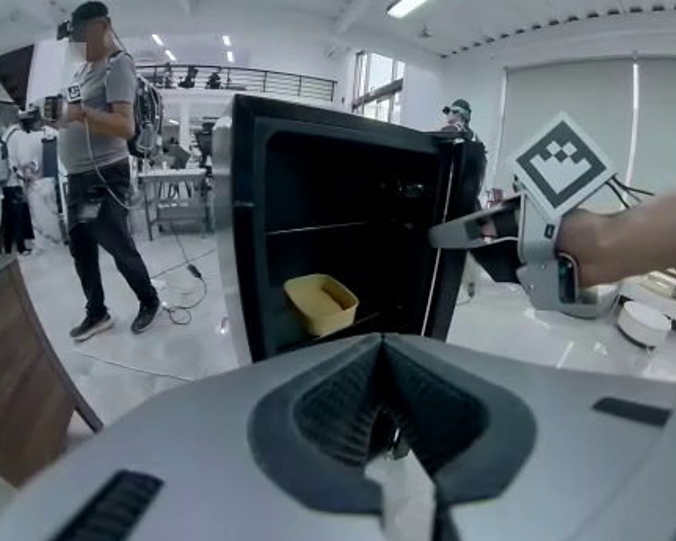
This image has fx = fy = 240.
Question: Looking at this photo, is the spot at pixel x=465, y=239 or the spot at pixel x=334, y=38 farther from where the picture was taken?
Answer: spot at pixel x=334, y=38

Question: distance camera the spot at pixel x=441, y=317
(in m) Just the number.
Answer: 0.50

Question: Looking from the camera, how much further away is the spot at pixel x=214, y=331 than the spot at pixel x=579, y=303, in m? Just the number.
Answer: 1.28

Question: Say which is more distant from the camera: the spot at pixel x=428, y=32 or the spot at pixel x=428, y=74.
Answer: spot at pixel x=428, y=74

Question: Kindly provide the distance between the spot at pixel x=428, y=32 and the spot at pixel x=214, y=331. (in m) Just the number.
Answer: 3.45

